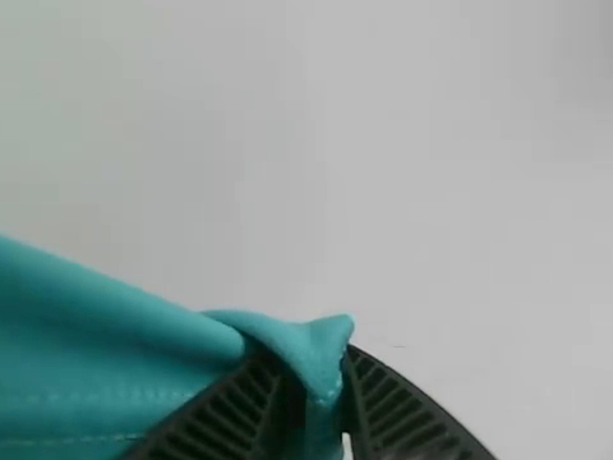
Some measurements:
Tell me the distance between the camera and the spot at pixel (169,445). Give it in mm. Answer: approx. 92 millimetres
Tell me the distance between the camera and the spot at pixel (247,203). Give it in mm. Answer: approx. 299 millimetres
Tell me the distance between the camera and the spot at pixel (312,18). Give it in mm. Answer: approx. 292 millimetres
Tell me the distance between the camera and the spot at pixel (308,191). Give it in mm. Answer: approx. 302 millimetres
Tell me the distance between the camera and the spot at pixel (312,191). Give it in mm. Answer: approx. 302 millimetres
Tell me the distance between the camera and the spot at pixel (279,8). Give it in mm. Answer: approx. 289 millimetres
